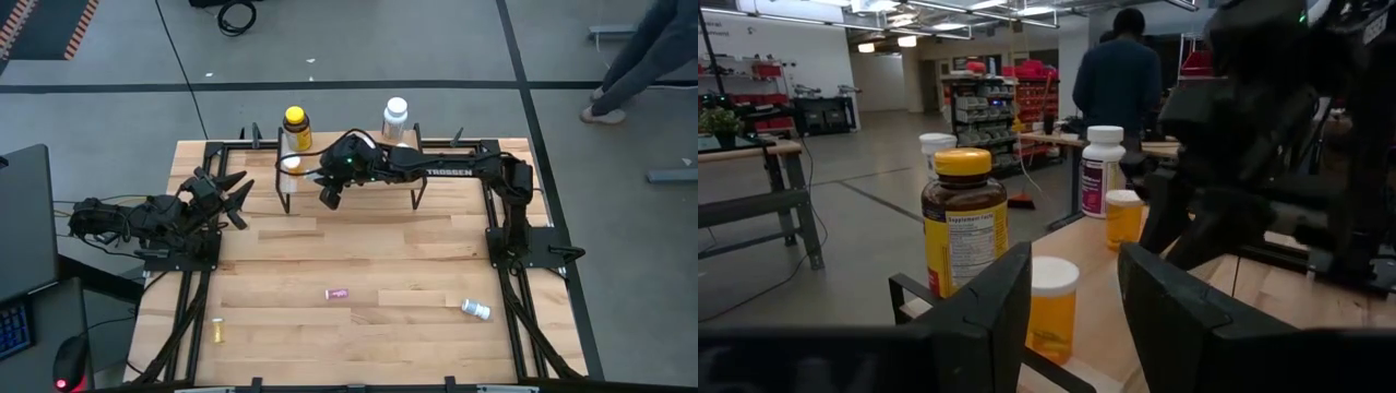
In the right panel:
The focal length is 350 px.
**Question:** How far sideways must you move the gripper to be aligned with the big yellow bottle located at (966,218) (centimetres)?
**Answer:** Left 7.6 centimetres

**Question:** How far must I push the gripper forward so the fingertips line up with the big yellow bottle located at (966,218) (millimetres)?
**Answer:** 157 millimetres

